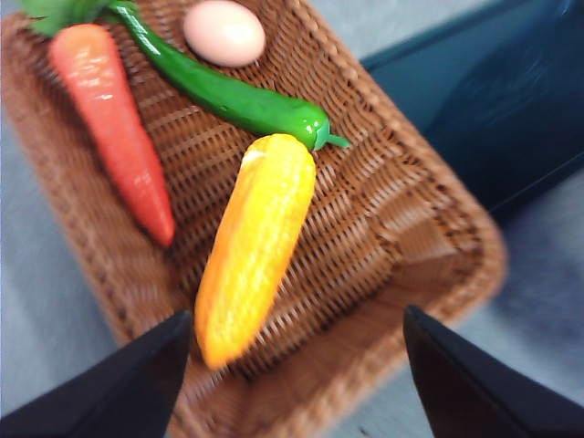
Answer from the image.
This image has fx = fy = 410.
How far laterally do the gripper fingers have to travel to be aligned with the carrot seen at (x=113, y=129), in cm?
From here, 11.3 cm to the left.
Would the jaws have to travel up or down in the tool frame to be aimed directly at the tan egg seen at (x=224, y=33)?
In the end effector's frame, pointing straight at the tan egg seen at (x=224, y=33) requires the gripper to move up.
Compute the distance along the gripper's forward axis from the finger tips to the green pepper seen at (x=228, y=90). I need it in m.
Approximately 0.192 m.
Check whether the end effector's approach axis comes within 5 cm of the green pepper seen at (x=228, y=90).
no
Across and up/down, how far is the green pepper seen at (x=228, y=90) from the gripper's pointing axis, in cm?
Aligning the claw with the green pepper seen at (x=228, y=90) in the tool frame takes 4.9 cm to the left and 5.4 cm up.
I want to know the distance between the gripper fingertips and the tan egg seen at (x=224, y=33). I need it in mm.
235 mm away.
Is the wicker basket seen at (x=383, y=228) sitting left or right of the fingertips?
Hmm, right.
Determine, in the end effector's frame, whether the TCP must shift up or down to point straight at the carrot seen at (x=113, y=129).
To aim directly at the carrot seen at (x=113, y=129), the end effector must shift, in its own frame, up.
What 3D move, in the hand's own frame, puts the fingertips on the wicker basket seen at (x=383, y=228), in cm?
It's 5.6 cm to the right, 3.3 cm down and 15.5 cm forward in the gripper's frame.
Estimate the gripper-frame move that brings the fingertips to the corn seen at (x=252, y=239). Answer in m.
In the end effector's frame, the offset from the fingertips to the corn seen at (x=252, y=239) is 0.027 m to the left, 0.020 m down and 0.107 m forward.
